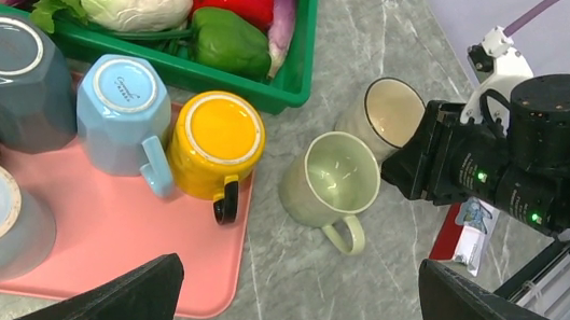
Aligning the TCP with the pink tray at (x=114, y=224) requires a shift to the left.
Relative to the gripper, the crate at (x=289, y=89) is on the left.
The pink tray at (x=114, y=224) lies ahead of the gripper tips, along the gripper axis, by 6.7 in.
Distance from the fingertips to the light blue mug at (x=124, y=102): 10.1 in.
For the fingertips to be even with the crate at (x=289, y=89), the arm must advance 13.9 in.
